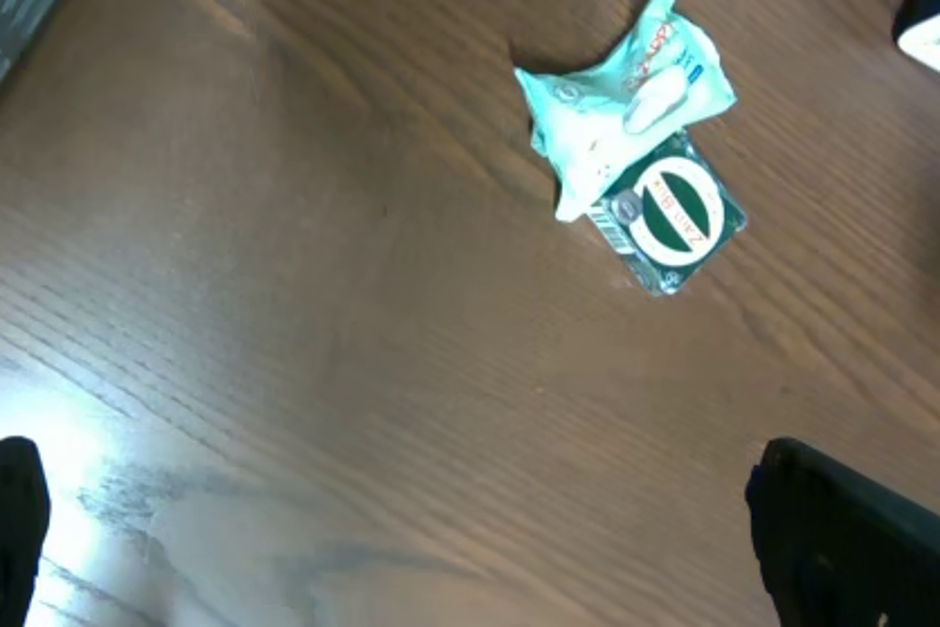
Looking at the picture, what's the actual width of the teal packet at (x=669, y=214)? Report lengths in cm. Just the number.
6.7
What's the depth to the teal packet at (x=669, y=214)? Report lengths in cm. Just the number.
37.5
